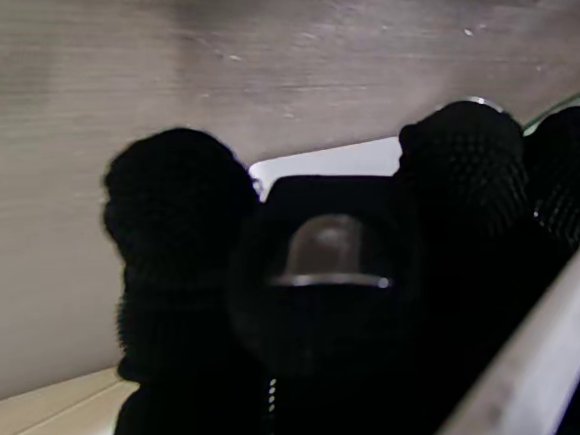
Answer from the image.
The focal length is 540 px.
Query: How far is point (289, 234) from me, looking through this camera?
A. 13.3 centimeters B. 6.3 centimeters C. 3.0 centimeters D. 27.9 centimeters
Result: B. 6.3 centimeters
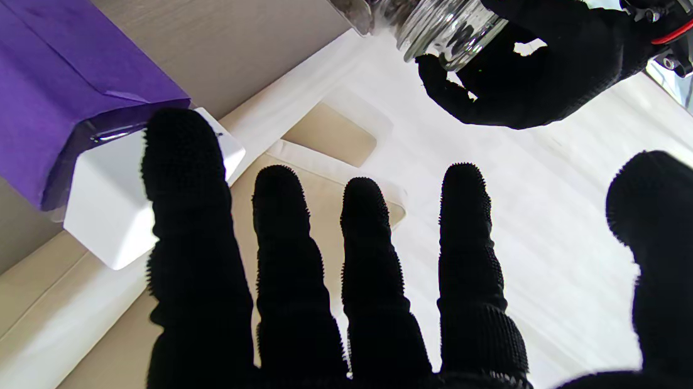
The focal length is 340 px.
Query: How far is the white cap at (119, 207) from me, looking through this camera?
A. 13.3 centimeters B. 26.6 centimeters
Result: A. 13.3 centimeters
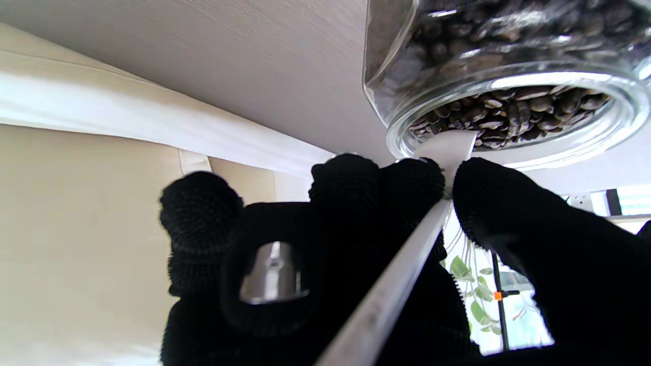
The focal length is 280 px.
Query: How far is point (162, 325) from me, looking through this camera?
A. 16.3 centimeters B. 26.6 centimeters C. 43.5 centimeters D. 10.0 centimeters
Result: B. 26.6 centimeters
